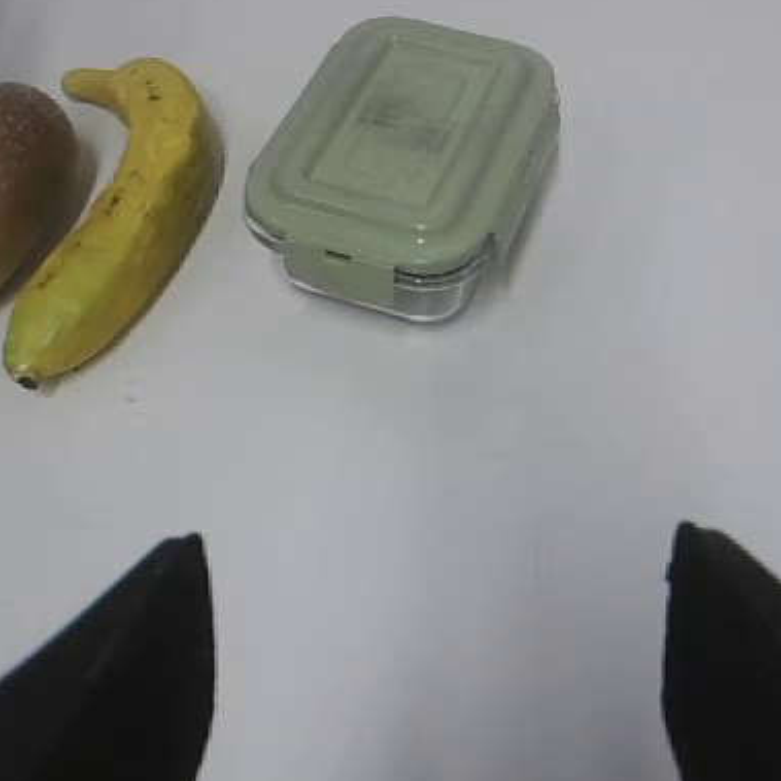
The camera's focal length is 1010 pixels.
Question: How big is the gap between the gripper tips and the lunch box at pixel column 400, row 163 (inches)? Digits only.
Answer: 12.2

